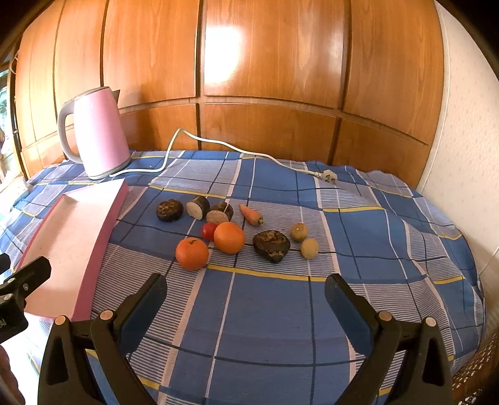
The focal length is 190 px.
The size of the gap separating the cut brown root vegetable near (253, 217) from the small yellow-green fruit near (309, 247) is 6.7 centimetres.
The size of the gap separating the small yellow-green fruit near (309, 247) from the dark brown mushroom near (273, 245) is 1.7 centimetres.
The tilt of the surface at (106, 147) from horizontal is 83 degrees.
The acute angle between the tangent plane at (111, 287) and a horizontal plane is 0 degrees.
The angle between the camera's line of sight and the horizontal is 34 degrees.
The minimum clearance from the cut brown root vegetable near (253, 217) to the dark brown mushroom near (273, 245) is 3.6 centimetres.
